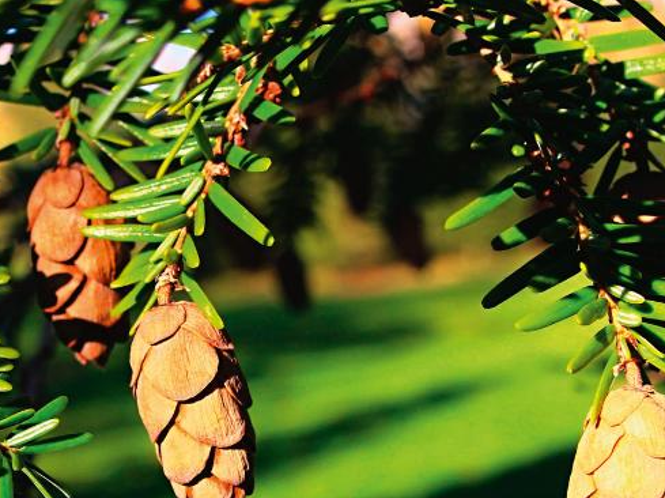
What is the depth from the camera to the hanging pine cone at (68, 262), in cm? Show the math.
Edges: (59, 165), (102, 363)
Real span across the view ≈ 2.3 cm
Apparent span = √((102 - 59)² + (363 - 165)²) = 203 px
Focal length ≈ 2510 px
Depth = focal length · real span / apparent span = 2510 · 2.3 / 203 = 28.4 cm
